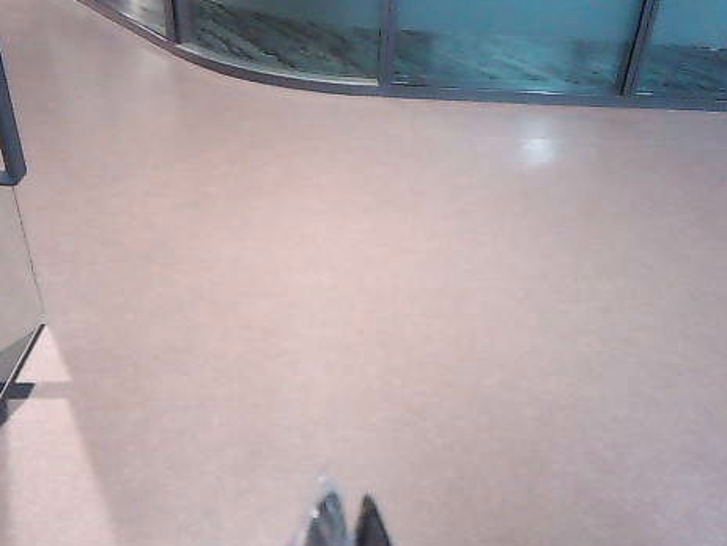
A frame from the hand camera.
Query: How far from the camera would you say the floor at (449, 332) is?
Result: ~1.49 m.
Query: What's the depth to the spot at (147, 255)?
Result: ~1.68 m.
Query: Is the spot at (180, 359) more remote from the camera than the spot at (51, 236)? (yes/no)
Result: No.
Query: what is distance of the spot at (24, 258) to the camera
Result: ~1.43 m.
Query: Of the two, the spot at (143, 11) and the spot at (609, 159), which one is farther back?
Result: The spot at (143, 11).
